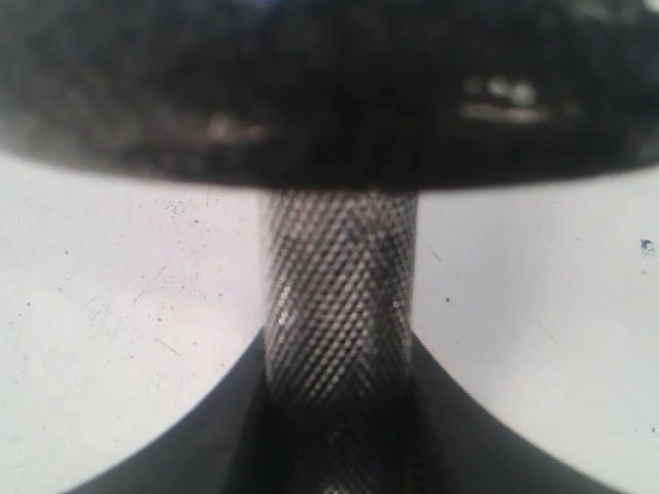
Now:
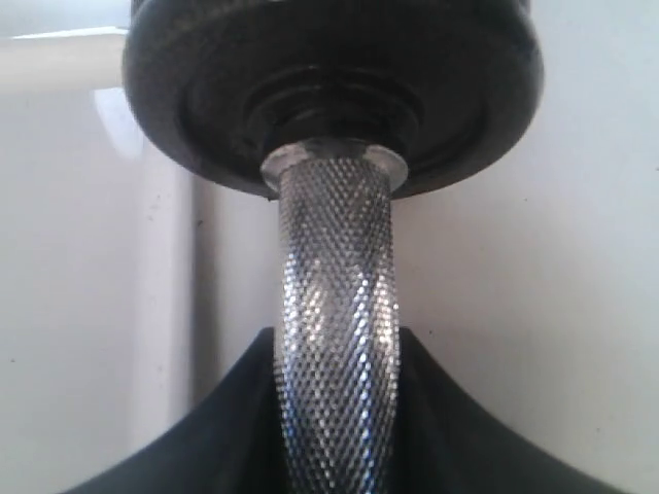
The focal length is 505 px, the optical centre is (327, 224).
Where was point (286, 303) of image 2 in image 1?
moved
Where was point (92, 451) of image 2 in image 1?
out of view
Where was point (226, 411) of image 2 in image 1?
on the gripper
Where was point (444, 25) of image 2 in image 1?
moved
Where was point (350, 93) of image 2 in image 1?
moved
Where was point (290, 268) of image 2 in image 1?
moved
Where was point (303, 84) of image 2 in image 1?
moved
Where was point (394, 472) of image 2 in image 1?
on the gripper
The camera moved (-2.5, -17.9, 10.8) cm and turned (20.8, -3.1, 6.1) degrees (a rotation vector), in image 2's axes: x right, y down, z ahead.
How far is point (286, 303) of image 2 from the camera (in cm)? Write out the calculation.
In image 1: it moved, so can't triangulate
Depth by eye: about 8.8 cm
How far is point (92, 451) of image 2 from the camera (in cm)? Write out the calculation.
In image 1: out of view, so can't triangulate
Depth by eye: about 14.1 cm
